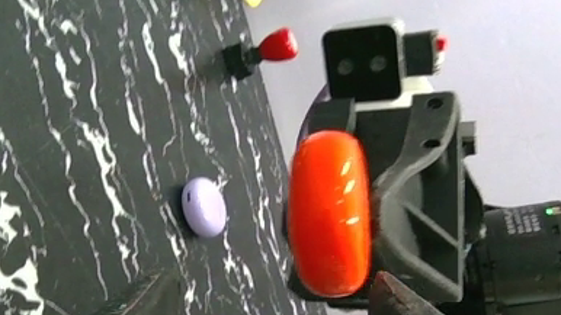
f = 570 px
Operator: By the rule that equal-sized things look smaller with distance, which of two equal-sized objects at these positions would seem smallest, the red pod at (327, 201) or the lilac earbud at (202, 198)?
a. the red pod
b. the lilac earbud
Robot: b.
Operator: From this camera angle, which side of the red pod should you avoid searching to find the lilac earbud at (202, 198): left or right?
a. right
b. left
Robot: a.
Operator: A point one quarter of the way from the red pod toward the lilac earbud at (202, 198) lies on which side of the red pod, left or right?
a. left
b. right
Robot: a.
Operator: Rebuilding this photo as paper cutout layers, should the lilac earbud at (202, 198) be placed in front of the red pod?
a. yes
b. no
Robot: b.
